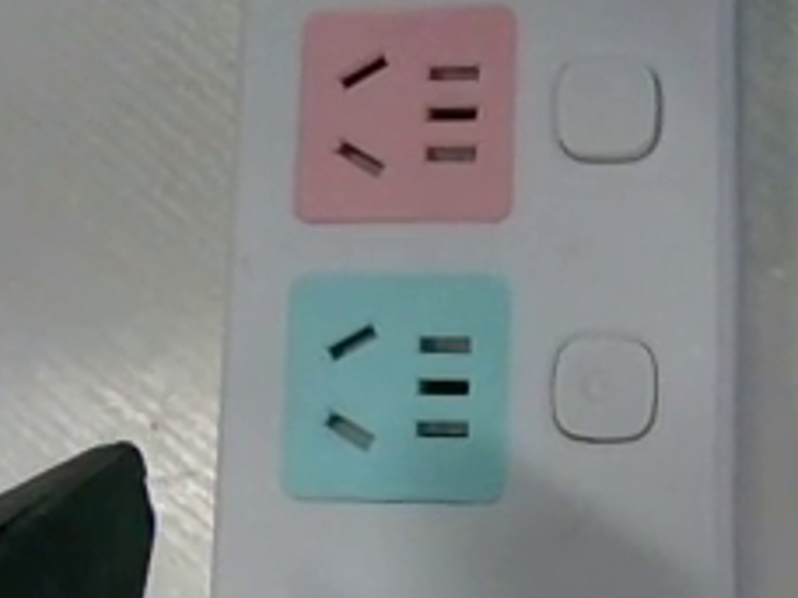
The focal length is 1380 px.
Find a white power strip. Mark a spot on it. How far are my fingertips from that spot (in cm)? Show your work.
Where the fingertips would meet: at (508, 485), depth ≈ 14.9 cm
White power strip: at (477, 585), depth ≈ 19.9 cm
Ahead = object depth - fingertip depth = 19.9 - 14.9 = 5.0 cm
Right of the fingertips ≈ -0.6 cm
Down from the fingertips ≈ 2.1 cm
Straight-line distance = sqrt(ahead^2 + right^2 + down^2) = sqrt(5.0^2 + (-0.6)^2 + 2.1^2) = 5.5 cm
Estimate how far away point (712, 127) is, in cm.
20.4
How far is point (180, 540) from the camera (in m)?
0.239
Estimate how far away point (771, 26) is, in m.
0.235
